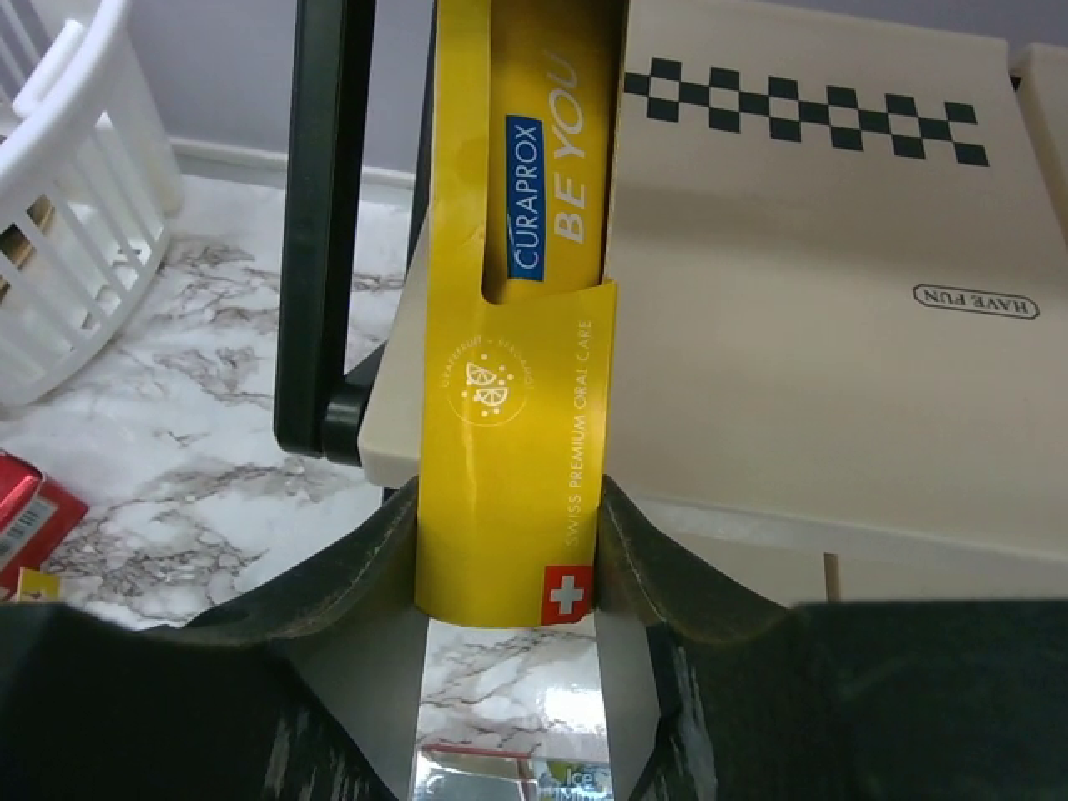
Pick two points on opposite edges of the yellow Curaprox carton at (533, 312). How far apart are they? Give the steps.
Actual span ~ 3.4 cm
Opposite edges: (427, 309), (613, 316)
Span in pixels = sqrt((613 - 427)**2 + (316 - 309)**2) = 186 px
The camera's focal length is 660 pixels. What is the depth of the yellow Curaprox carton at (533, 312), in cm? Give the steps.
Distance = focal length * actual span / span in pixels = 660 * 3.4 / 186 = 12.1 cm
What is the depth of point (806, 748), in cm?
3.8
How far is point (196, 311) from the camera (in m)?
0.460
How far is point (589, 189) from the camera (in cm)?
12.7
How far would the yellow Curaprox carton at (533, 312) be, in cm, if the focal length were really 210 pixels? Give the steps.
Distance = focal length * actual span / span in pixels = 210 * 3.4 / 186 = 3.8 cm
